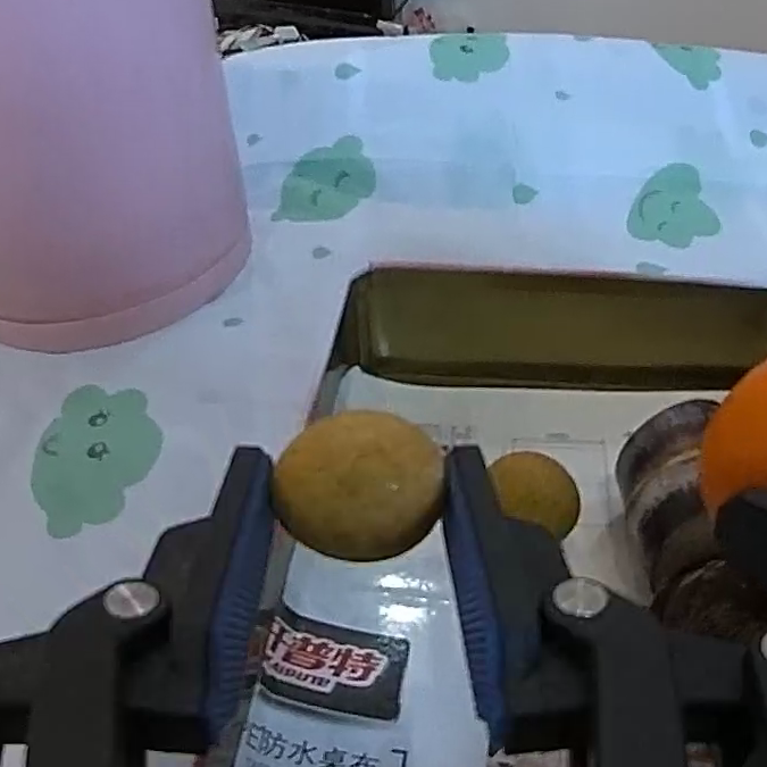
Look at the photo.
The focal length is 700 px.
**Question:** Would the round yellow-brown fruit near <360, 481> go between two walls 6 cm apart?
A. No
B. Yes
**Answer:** B

